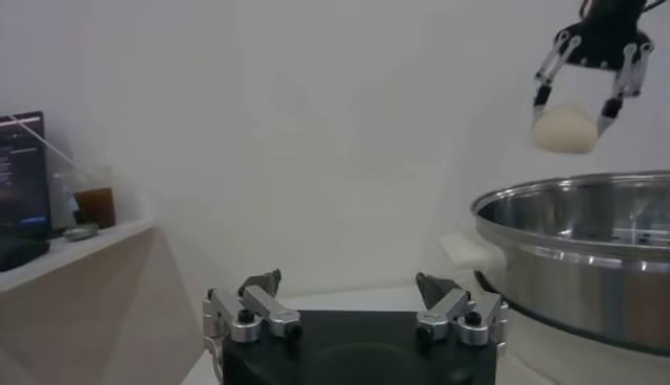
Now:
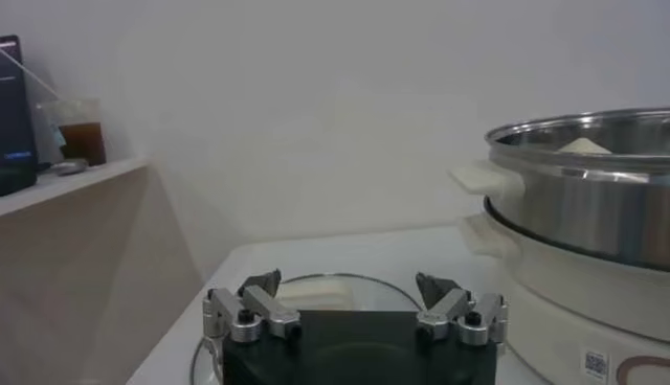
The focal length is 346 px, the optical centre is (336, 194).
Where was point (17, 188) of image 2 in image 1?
[30, 258]
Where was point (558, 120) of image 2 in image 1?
[540, 184]
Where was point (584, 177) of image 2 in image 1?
[561, 258]
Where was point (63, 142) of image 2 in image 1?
[76, 208]
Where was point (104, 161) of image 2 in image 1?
[113, 223]
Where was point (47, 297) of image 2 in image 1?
[50, 360]
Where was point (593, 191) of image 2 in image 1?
[570, 272]
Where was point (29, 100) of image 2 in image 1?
[48, 171]
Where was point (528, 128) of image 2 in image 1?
[511, 192]
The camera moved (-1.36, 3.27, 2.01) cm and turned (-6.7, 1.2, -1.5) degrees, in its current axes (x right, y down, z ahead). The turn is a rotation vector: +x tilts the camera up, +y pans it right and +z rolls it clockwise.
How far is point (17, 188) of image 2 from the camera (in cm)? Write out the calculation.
Same point in image 1: (30, 258)
Lens distortion: small
Corrected for the turn = (30, 258) rotated by (6.7, -1.2, 1.5) degrees = (20, 210)
Disparity in y = 210 − 188 = 22 px
Pixels from centre = 210 − 194 = 16 px
Depth = (focal length × move down − pixels from centre × move ahead) / disparity = (346 × 3.27 − 16 × 2.01) / 22 = (1131.42 − 32.16) / 22 = 1099.26 / 22 = 50.0 cm
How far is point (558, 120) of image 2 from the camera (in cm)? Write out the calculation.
Same point in image 1: (540, 184)
Lens distortion: small
Corrected for the turn = (540, 184) rotated by (6.7, -1.2, 1.5) degrees = (533, 149)
Disparity in y = 149 − 120 = 29 px
Pixels from centre = 149 − 194 = -45 px
Depth = (focal length × move down − pixels from centre × move ahead) / disparity = (346 × 3.27 − (-45) × 2.01) / 29 = (1131.42 − (-90.45)) / 29 = 1221.87 / 29 = 42.1 cm
